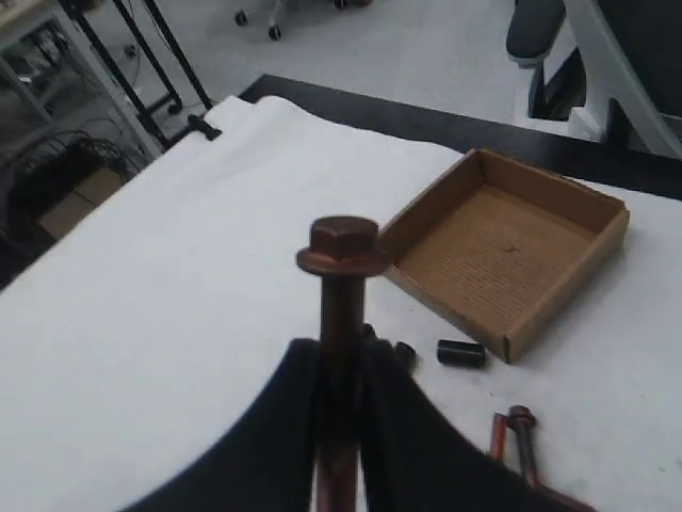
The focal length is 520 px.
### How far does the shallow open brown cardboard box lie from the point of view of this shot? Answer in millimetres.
Looks like 394 mm.

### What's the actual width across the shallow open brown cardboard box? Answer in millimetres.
It measures about 163 mm.

